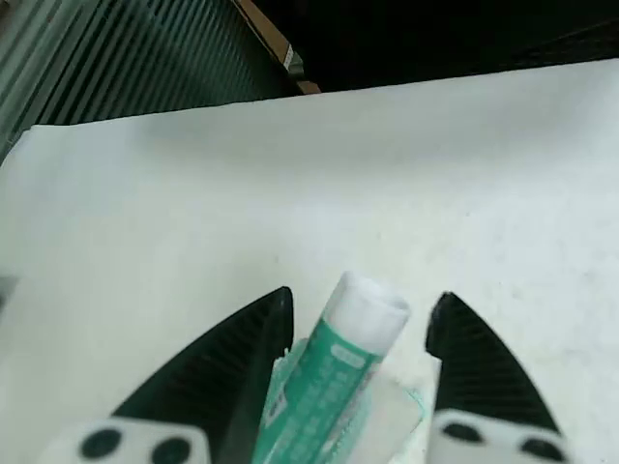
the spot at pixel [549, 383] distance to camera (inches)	11.4
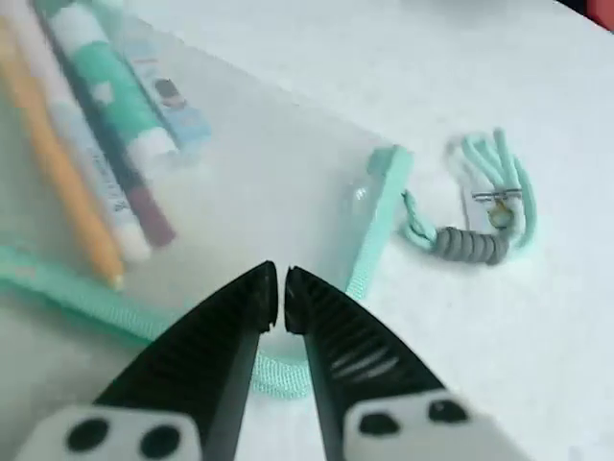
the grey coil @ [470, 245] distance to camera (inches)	8.9
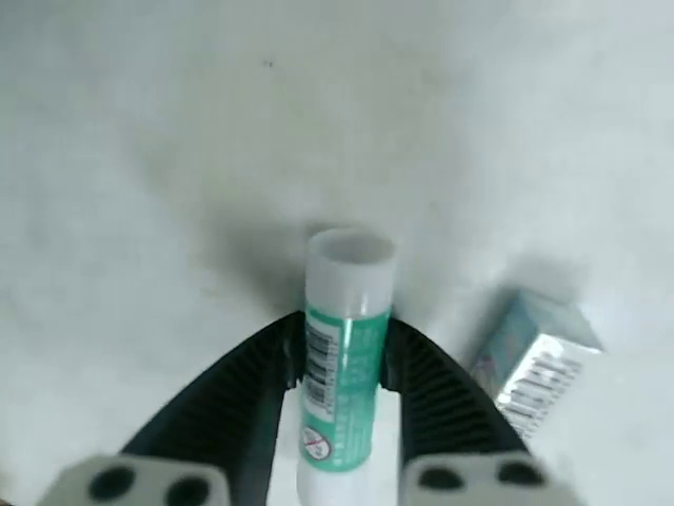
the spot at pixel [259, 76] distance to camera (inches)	3.8
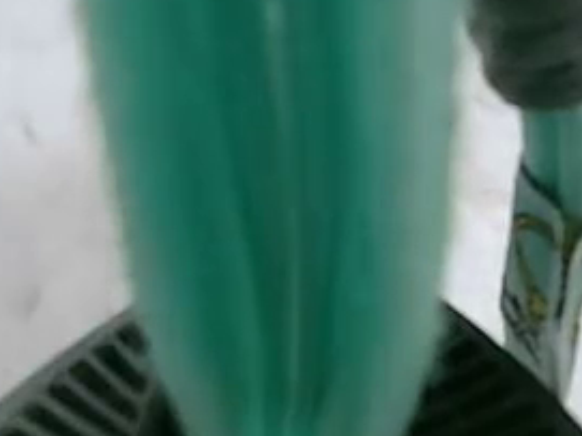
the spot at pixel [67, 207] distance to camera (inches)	10.8
